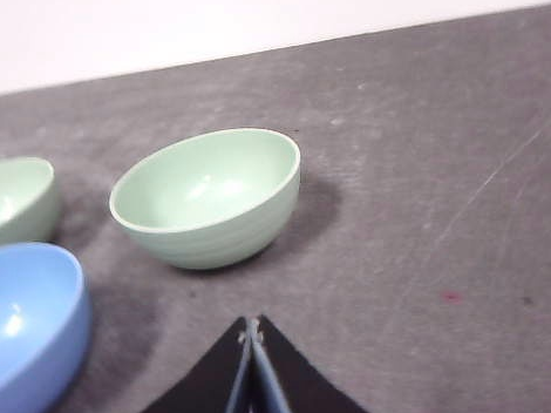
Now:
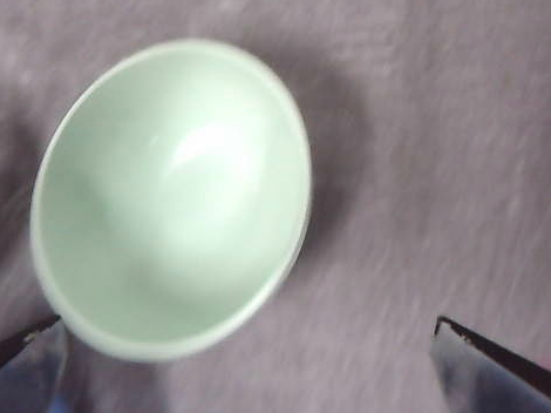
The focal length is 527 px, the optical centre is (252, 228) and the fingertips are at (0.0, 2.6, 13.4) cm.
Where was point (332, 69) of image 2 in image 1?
[318, 180]
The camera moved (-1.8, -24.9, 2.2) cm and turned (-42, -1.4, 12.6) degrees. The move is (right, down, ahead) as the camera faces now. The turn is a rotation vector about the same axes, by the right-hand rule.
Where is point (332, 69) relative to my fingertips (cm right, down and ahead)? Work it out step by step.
In image 1: (318, 180)
Lens distortion: small
With the camera's turn undone = (318, 180) rotated by (42, 1.4, -12.6) degrees = (290, -365)
Parallax in y = -365 - 69 = -434 px
Pixels from centre = -365 - 228 = -593 px
Depth = (focal length * move down - pixels from centre * move ahead) / parallax = (527 * (-24.9) - (-593) * 2.2) / (-434) = (-13122.3 - (-1304.6)) / (-434) = -11817.7 / (-434) = 27.2 cm
Right of the camera = (x - centre x) * depth / focal length = (332 - 252) * 27.2 / 527 = 4.1 cm
Down from the camera = (y - centre y) * depth / focal length = (69 - 228) * 27.2 / 527 = -8.2 cm
Offset = (right, down, depth) - fingertips = (4.1, -8.2, 27.2) - (0.0, 2.6, 13.4) = (4.1, -10.8, 13.8) cm
Between the fingers? no
